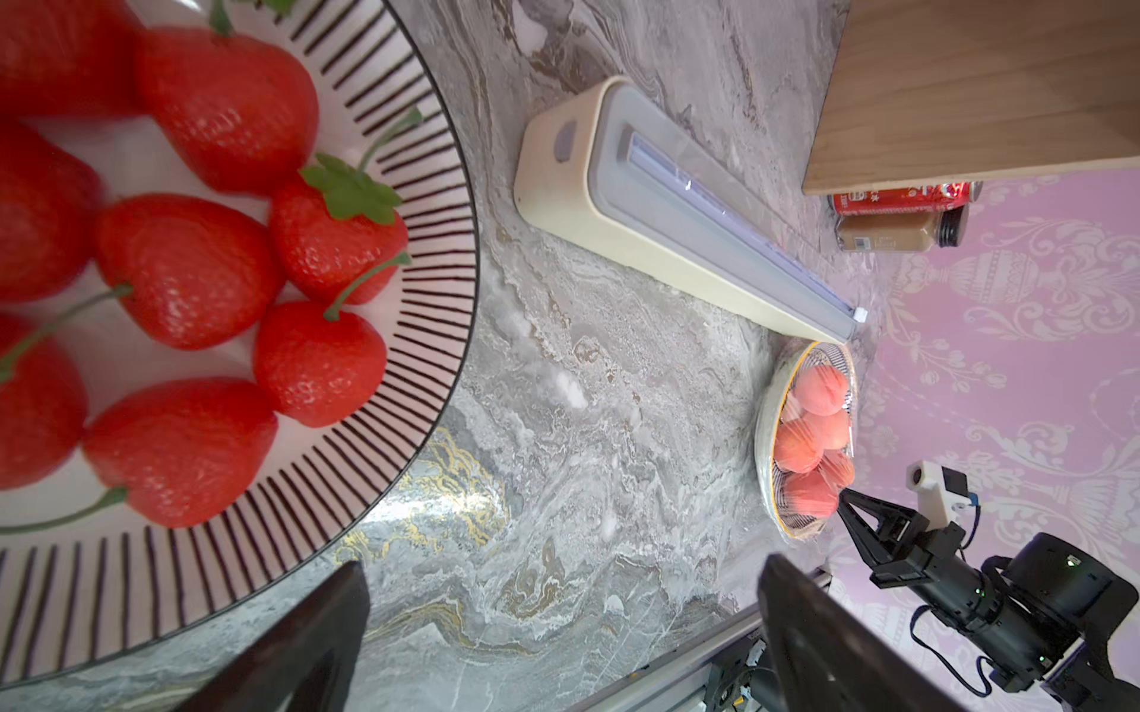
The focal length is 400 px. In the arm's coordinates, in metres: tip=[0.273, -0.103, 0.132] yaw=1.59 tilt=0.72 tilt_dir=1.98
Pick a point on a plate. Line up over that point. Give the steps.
Plate: pixel (108, 582)
Spot straight below the gripper: (402, 419)
Gap right in the picture ≈ -0.090 m
Gap up in the picture ≈ -0.012 m
Picture right, in the arm's axes = (cos(yaw), sin(yaw)) = (cos(1.59), sin(1.59)) = (-0.019, 1.000)
Picture up, in the arm's axes = (-sin(yaw), cos(yaw)) = (-1.000, -0.019)
Move = gap right × picture right + gap up × picture up = -0.090 × (-0.019, 1.000) + (-0.012) × (-1.000, -0.019) = (0.014, -0.090) m
Goal = tip + move = (0.273, -0.103) + (0.014, -0.090) = (0.287, -0.193) m
Distance to move = √(0.014² + (-0.090)²) = 0.091 m
Lined up already (within 0.02 m)? 0.091 ≥ 0.02, so no
